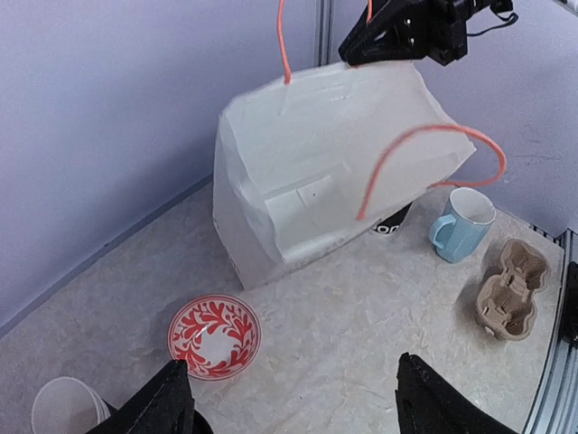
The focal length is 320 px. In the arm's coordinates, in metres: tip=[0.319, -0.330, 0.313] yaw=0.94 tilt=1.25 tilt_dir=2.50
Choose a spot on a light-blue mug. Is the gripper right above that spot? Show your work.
Light-blue mug: pixel (456, 234)
Going straight down, the gripper lands: below the image
Gap right in the image ≈ 0.258 m
Gap up in the image ≈ 0.265 m
Image right, in the arm's axes = (cos(yaw), sin(yaw)) = (cos(0.94), sin(0.94)) = (0.590, 0.808)
Image up, in the arm's axes = (-sin(yaw), cos(yaw)) = (-0.808, 0.590)
Move = gap right × image right + gap up × image up = 0.258 × (0.590, 0.808) + 0.265 × (-0.808, 0.590) = (-0.062, 0.365) m
Goal = tip + move = (0.319, -0.330) + (-0.062, 0.365) = (0.257, 0.035) m
Distance to move = √((-0.062)² + 0.365²) = 0.370 m
Lined up (within 0.02 m)? 0.370 ≥ 0.02, so no
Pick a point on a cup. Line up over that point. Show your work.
Cup: pixel (67, 407)
Going straight down, the gripper lands: below the image
Gap right in the image ≈ -0.247 m
Gap up in the image ≈ 0.002 m
Image right, in the arm's axes = (cos(yaw), sin(yaw)) = (cos(0.94), sin(0.94)) = (0.590, 0.808)
Image up, in the arm's axes = (-sin(yaw), cos(yaw)) = (-0.808, 0.590)
Move = gap right × image right + gap up × image up = -0.247 × (0.590, 0.808) + 0.002 × (-0.808, 0.590) = (-0.147, -0.198) m
Goal = tip + move = (0.319, -0.330) + (-0.147, -0.198) = (0.172, -0.528) m
Distance to move = √((-0.147)² + (-0.198)²) = 0.247 m
Lined up before moving (within 0.02 m)? 0.247 ≥ 0.02, so no
